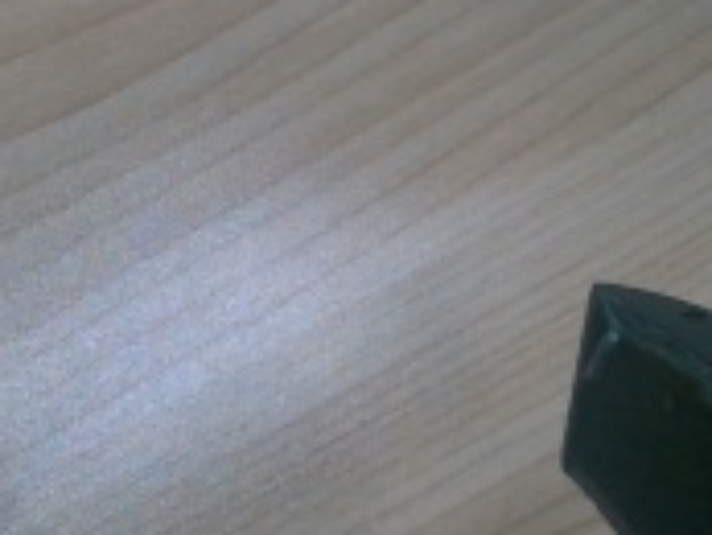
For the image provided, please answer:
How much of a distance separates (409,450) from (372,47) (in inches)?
2.86

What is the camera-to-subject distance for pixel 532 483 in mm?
133

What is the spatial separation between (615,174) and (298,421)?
0.241 feet

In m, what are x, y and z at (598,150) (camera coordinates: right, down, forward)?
(0.041, -0.020, 0.166)

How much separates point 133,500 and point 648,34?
129mm

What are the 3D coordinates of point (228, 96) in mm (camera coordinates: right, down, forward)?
(-22, -28, 150)

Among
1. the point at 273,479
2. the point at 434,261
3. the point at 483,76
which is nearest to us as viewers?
the point at 273,479

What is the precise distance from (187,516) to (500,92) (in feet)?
0.305

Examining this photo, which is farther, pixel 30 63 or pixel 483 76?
pixel 483 76

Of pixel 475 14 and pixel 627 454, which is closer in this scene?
pixel 627 454

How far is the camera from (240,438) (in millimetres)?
124

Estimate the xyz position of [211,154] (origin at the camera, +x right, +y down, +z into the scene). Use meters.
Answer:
(-0.023, -0.018, 0.144)

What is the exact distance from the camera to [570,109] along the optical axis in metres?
0.168

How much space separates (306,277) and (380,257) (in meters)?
0.013

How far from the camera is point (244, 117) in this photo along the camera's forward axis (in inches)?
5.86

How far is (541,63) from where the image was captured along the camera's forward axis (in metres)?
0.171

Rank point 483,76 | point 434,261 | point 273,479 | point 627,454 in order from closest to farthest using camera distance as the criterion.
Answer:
1. point 627,454
2. point 273,479
3. point 434,261
4. point 483,76

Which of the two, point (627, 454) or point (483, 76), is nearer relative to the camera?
point (627, 454)

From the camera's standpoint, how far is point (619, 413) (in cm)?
9.8

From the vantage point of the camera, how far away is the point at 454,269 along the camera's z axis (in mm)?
146

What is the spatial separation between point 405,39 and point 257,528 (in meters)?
0.091

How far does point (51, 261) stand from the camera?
128 mm

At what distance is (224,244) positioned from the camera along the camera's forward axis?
13.7cm
